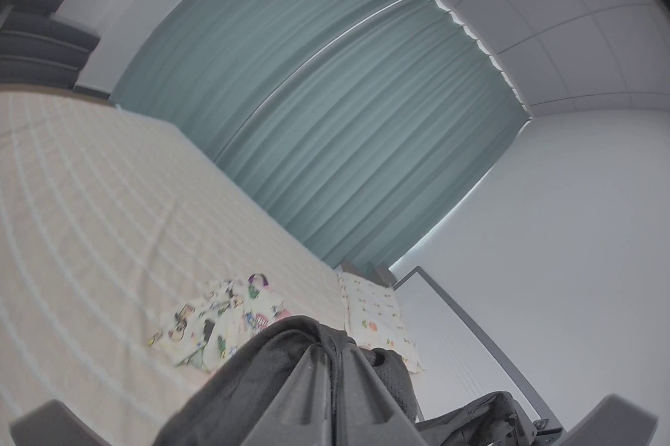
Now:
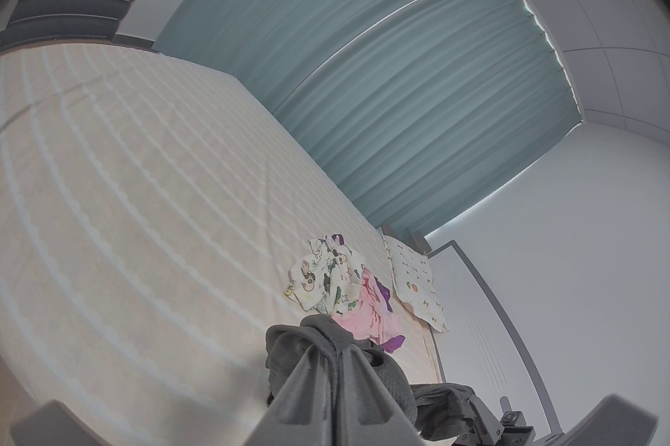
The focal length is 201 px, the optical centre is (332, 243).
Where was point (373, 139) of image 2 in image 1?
[318, 174]
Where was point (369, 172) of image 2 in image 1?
[319, 209]
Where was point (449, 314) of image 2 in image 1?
[423, 349]
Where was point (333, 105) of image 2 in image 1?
[274, 144]
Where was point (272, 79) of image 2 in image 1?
[215, 125]
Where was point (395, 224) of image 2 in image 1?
[356, 260]
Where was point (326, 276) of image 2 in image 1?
[210, 322]
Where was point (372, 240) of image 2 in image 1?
[320, 278]
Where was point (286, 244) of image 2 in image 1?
[169, 286]
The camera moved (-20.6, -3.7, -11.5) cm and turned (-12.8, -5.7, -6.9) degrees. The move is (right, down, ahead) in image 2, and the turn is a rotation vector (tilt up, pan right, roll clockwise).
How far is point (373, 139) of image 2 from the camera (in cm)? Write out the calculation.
Same point in image 1: (318, 174)
Lens distortion: too large to triangulate
Depth by eye ≈ 147.8 cm
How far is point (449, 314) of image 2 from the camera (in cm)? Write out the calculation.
Same point in image 1: (423, 349)
Lens distortion: too large to triangulate
Depth by eye ≈ 108.1 cm
